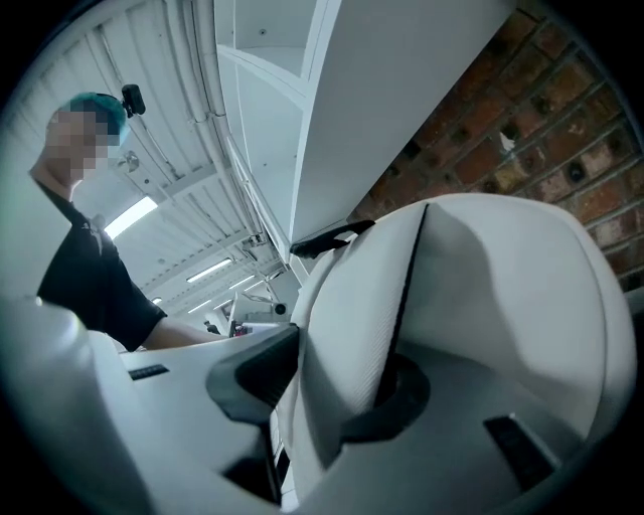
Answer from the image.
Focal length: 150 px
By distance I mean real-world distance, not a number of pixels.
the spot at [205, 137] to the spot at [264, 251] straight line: 295.3 cm
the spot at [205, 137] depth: 88.3 cm
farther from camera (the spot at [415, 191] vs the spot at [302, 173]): the spot at [415, 191]
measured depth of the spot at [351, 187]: 33.4 cm
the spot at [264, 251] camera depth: 365.5 cm
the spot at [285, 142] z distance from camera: 46.0 cm
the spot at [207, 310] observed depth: 374.1 cm
